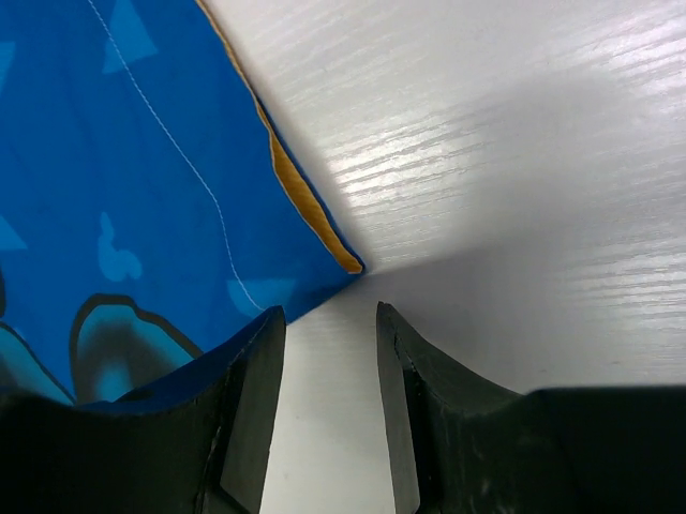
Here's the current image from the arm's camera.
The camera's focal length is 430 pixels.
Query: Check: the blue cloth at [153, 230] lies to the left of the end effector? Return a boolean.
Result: true
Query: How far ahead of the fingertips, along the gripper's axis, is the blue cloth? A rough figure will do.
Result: The fingertips would draw level with the blue cloth after a forward move of 5 cm.
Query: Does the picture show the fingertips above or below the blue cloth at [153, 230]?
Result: In the picture, the fingertips are below the blue cloth at [153, 230].
